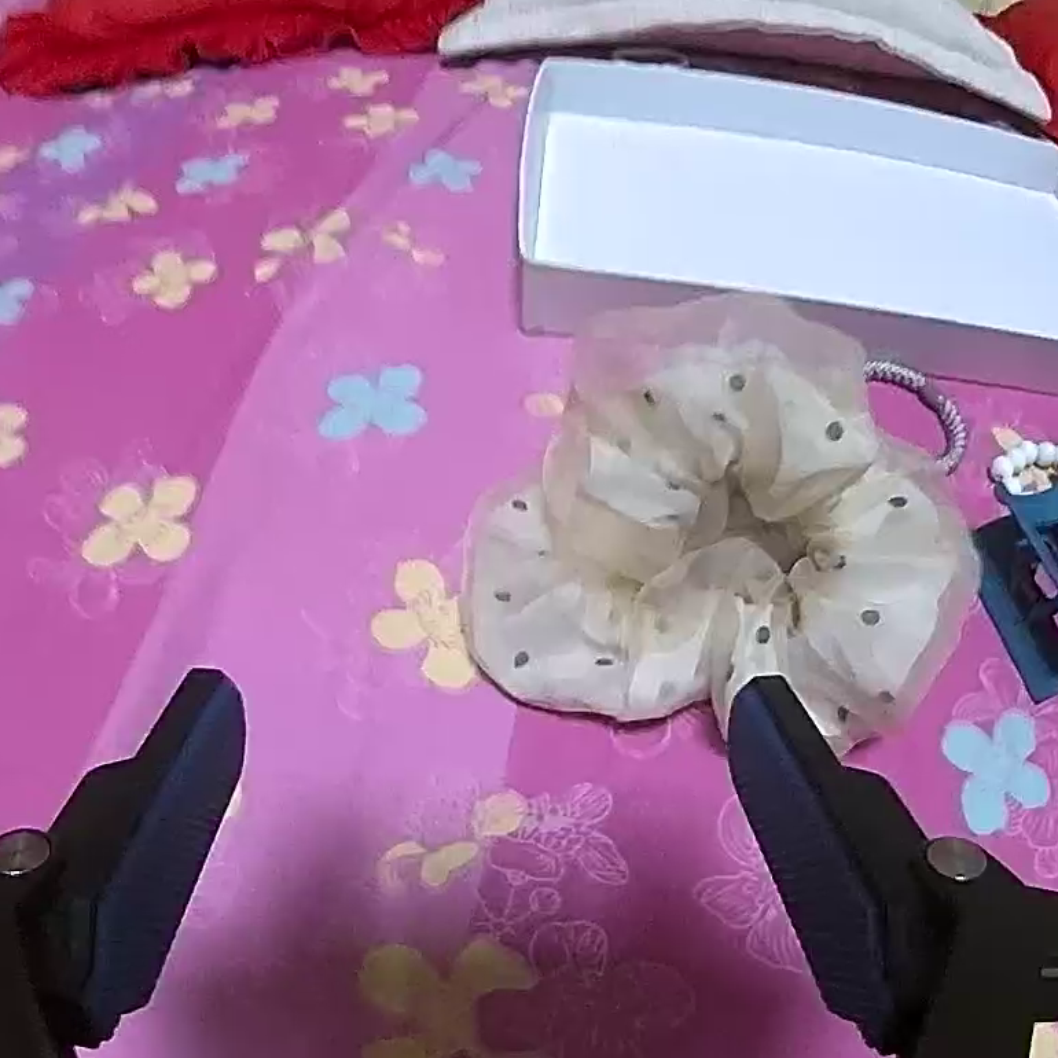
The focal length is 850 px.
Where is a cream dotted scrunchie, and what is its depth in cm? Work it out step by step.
Pixel: (719, 524)
Endpoints: (705, 698), (759, 298)
Size in the image = √((759 - 705)² + (698 - 298)²) = 404 px
True size ≈ 10.0 cm
Depth = focal length × true size / size in the image = 850 × 10.0 / 404 = 21.0 cm
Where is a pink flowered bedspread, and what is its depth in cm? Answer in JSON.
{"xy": [117, 395], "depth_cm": 29.2}
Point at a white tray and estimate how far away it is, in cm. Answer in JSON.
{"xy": [957, 245], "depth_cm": 36.8}
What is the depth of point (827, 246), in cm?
35.7
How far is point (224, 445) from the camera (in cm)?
27.4
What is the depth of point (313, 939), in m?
0.174
